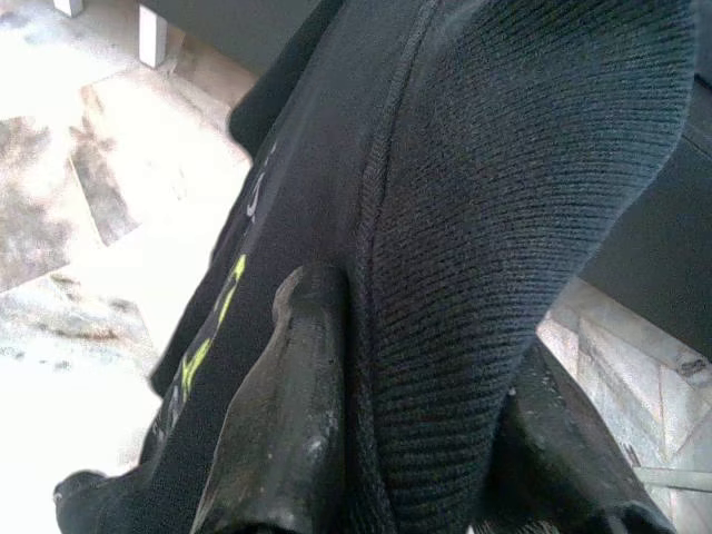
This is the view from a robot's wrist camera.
| real distance pixel (456, 146) to the fabric located at (501, 167) (cm) | 0.9 |
| range to the fabric located at (501, 167) (cm) | 6.4 |
| camera range to pixel (51, 77) (cm) | 84.1 |
| straight-line distance pixel (170, 58) to pixel (574, 221) (cm) | 108.4 |
| pixel (184, 200) distance from lens (cm) | 84.3 |
| how much farther pixel (170, 58) is than pixel (574, 221) (cm) | 88.6 |
| line length pixel (184, 200) to pixel (61, 409) (cm) | 40.5 |
